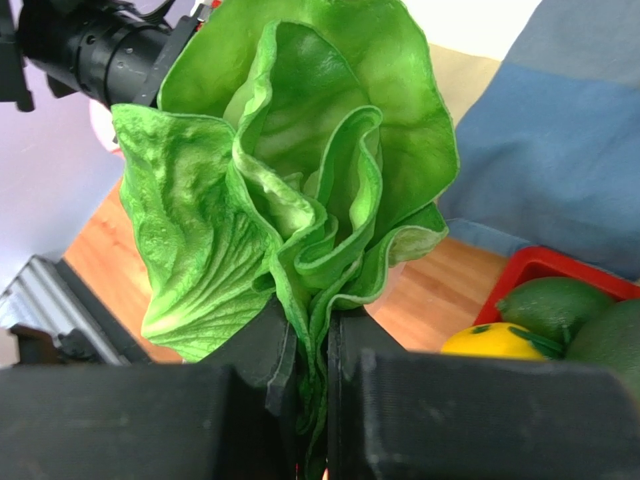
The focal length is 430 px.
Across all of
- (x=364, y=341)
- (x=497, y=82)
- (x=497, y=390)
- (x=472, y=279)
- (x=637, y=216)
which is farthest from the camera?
(x=472, y=279)

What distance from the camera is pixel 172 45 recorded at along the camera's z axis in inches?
8.98

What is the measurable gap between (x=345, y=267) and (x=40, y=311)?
0.749 m

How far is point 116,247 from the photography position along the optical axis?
2.209 ft

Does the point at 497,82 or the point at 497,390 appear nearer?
the point at 497,390

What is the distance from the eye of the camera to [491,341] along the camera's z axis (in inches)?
11.04

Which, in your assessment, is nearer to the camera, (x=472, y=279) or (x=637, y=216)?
(x=637, y=216)

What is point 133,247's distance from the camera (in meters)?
0.658

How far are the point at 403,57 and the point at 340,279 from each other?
61mm

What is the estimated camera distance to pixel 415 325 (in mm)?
443

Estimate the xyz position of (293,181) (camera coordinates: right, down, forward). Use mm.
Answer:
(-7, -15, 113)

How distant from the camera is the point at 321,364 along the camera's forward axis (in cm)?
9.8

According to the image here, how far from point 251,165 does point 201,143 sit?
0.78 inches

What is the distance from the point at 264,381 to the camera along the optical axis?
67 mm

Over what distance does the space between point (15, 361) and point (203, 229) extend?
442 mm

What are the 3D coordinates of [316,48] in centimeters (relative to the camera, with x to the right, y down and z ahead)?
(-0.1, -4.9, 11.0)

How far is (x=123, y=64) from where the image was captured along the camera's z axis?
243 mm

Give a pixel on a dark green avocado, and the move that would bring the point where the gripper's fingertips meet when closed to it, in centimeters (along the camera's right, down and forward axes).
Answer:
(638,350), offset (16.9, 4.1, 7.6)
